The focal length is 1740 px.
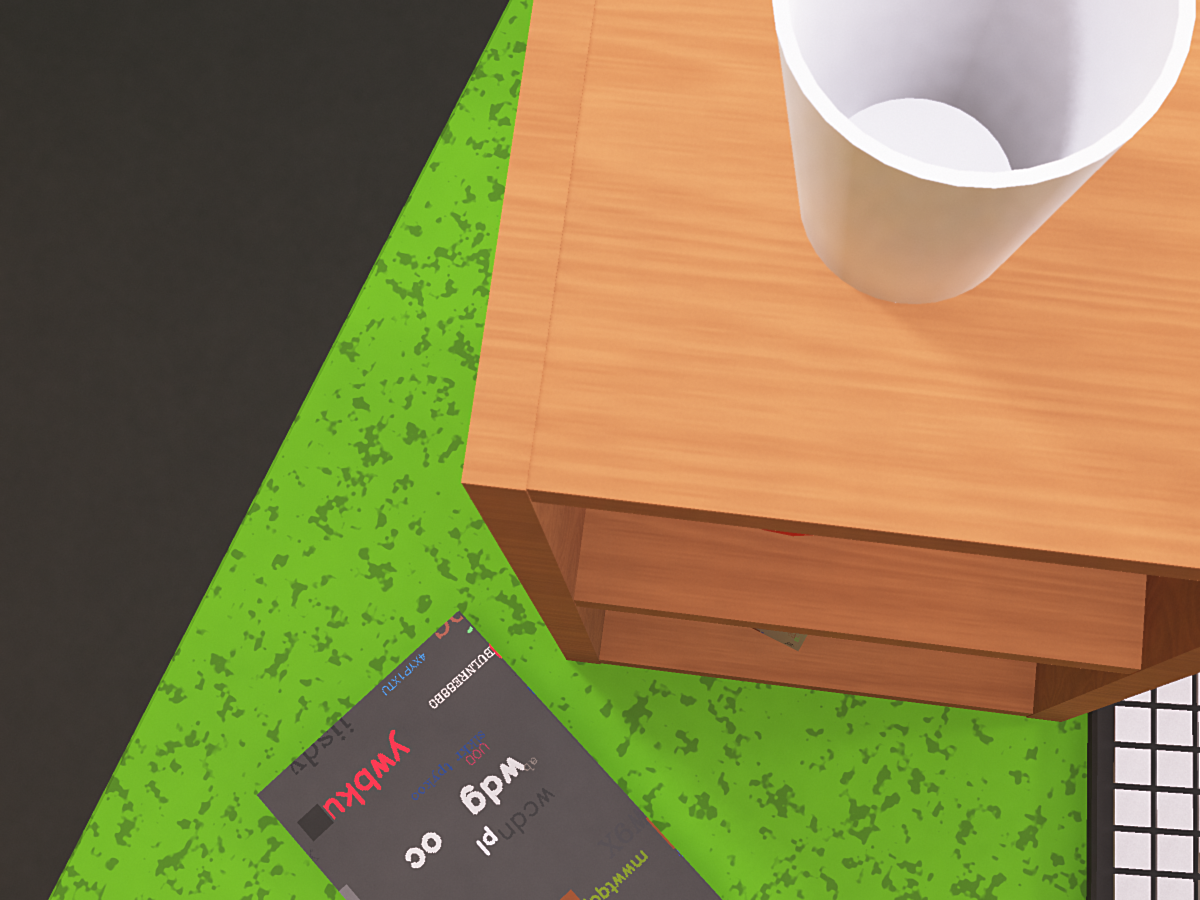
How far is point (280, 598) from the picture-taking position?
858 mm

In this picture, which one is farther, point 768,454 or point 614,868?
point 614,868

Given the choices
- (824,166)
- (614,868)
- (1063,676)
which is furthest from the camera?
(614,868)

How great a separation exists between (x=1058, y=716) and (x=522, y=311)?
17.69 inches

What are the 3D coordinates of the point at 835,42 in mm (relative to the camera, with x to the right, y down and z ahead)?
(56, -97, 415)

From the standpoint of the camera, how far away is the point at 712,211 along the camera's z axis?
0.458 meters

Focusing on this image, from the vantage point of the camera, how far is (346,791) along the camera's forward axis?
82.1 cm

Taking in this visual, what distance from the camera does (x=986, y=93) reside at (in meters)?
0.444

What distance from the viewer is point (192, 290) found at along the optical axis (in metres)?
1.571

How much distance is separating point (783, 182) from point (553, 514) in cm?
12.6

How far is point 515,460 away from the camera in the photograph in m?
0.445

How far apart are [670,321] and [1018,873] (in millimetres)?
463

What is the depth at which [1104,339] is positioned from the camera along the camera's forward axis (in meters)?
0.445

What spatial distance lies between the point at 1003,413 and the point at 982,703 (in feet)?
1.315

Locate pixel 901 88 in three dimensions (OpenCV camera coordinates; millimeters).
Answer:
(78, -94, 453)

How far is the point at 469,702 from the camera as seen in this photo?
2.714 ft

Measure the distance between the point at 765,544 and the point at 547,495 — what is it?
8.01 inches

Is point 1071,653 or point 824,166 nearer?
point 824,166

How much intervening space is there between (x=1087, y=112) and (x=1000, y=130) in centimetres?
5.4

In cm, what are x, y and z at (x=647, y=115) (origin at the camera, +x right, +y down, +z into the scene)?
(1.3, -8.9, 46.5)

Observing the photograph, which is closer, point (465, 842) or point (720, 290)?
point (720, 290)

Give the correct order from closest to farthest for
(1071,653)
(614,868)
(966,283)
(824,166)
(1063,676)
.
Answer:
(824,166)
(966,283)
(1071,653)
(1063,676)
(614,868)

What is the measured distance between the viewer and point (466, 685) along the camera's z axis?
829mm
